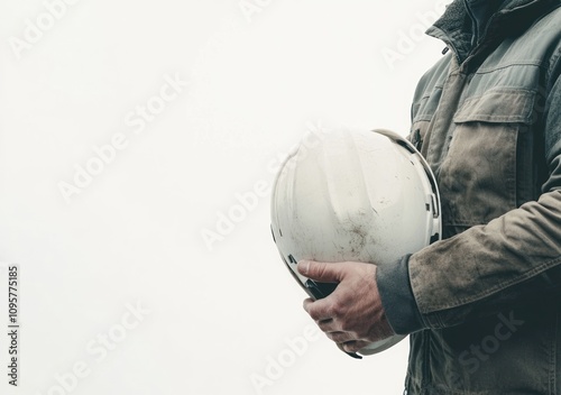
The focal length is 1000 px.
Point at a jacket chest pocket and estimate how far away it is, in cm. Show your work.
Pixel: (487, 157)
Opposite edges: (463, 226), (511, 90)
Apparent span = √((511 − 463)² + (226 − 90)²) = 144 px
Actual span ≈ 19.4 cm
Depth = focal length × actual span / apparent span = 1000 × 19.4 / 144 = 134.7 cm
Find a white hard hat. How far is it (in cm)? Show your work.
Pixel: (353, 203)
Opposite edges: (273, 235), (432, 176)
Apparent span = √((432 − 273)² + (235 − 176)²) = 170 px
Actual span ≈ 24.0 cm
Depth = focal length × actual span / apparent span = 1000 × 24.0 / 170 = 141.2 cm
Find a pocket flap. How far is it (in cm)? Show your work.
Pixel: (498, 107)
Opposite edges: (456, 112), (533, 102)
Apparent span = √((533 − 456)² + (112 − 102)²) = 78 px
Actual span ≈ 10.6 cm
Depth = focal length × actual span / apparent span = 1000 × 10.6 / 78 = 135.9 cm
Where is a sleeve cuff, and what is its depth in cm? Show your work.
Pixel: (398, 296)
Opposite edges: (391, 264), (407, 333)
Apparent span = √((407 − 391)² + (333 − 264)²) = 71 px
Actual span ≈ 9.3 cm
Depth = focal length × actual span / apparent span = 1000 × 9.3 / 71 = 131.0 cm
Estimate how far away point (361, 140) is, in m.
1.45
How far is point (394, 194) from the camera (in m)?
1.41
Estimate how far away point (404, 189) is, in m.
1.42
